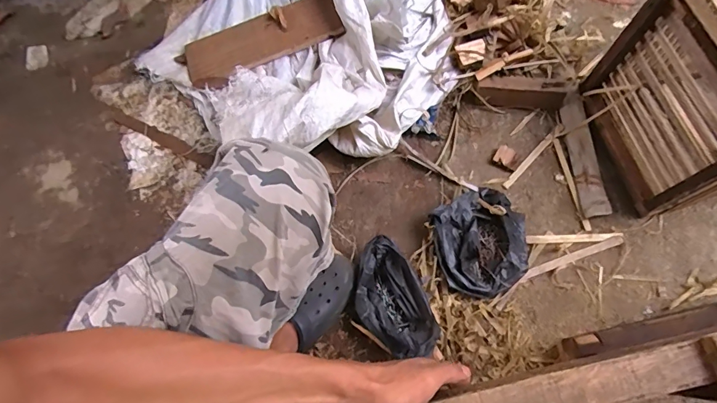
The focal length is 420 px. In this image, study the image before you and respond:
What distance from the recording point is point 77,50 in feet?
3.431

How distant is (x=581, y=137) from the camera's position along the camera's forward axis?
2.801ft

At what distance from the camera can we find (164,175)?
93.6 centimetres

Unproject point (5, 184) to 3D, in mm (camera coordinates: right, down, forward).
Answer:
(-788, -38, 931)

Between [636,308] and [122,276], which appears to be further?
[636,308]

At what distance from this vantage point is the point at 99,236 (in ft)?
2.937

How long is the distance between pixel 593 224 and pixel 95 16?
4.261ft

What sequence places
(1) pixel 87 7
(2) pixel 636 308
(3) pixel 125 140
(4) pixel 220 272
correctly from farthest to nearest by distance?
(1) pixel 87 7, (3) pixel 125 140, (2) pixel 636 308, (4) pixel 220 272

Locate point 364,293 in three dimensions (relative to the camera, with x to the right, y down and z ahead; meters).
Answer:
(0.011, 0.162, 0.741)

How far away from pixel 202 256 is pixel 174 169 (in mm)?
640

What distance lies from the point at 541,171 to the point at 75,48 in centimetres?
115.1

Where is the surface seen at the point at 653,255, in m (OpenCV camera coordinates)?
(0.553, 0.101, 0.783)

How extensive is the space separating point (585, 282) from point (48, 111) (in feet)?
4.136

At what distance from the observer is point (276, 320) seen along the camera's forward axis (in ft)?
1.495

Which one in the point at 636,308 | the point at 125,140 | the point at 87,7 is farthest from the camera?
the point at 87,7

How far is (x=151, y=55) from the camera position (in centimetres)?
101.5

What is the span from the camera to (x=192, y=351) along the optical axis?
0.346 meters

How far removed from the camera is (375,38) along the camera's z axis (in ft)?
3.030

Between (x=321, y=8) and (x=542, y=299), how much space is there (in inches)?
30.66

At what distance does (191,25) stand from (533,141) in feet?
2.837

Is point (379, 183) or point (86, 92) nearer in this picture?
point (379, 183)

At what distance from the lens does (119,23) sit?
1.093 m
